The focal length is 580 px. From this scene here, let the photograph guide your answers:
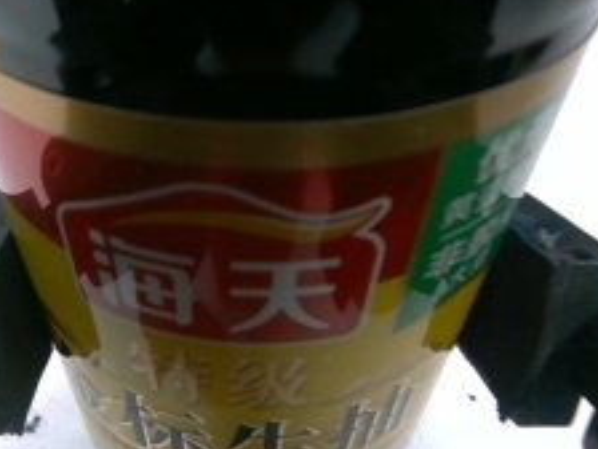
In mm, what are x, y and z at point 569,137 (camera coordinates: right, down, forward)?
(119, -38, 280)

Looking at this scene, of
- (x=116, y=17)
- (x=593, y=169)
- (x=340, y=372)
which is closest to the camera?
(x=116, y=17)

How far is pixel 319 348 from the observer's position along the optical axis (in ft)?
0.17

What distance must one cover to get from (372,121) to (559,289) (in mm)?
46

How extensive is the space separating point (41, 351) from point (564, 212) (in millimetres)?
213

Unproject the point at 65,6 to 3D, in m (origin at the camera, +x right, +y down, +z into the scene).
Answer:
(-0.015, -0.014, 0.035)

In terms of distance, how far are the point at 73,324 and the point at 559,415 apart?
6.6cm

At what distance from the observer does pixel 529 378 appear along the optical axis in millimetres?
79

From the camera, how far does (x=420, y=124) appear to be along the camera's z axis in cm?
4.1

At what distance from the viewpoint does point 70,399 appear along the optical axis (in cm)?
16.0

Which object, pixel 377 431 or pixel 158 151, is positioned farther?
pixel 377 431

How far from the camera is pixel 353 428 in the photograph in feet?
0.21

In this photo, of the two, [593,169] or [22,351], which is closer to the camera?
[22,351]

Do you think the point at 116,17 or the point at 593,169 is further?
the point at 593,169

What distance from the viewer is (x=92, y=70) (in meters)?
0.04

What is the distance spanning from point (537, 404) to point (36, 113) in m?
0.07

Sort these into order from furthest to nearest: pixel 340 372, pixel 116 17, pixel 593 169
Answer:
1. pixel 593 169
2. pixel 340 372
3. pixel 116 17

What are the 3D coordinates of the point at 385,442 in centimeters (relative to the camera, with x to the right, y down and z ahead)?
(1.1, 2.7, 7.4)

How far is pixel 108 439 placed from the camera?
7.2 centimetres

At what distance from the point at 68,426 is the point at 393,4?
15.4cm

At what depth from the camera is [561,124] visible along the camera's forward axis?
0.942 feet

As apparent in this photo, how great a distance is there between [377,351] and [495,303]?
3.6cm

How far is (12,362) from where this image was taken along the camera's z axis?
7.1 cm
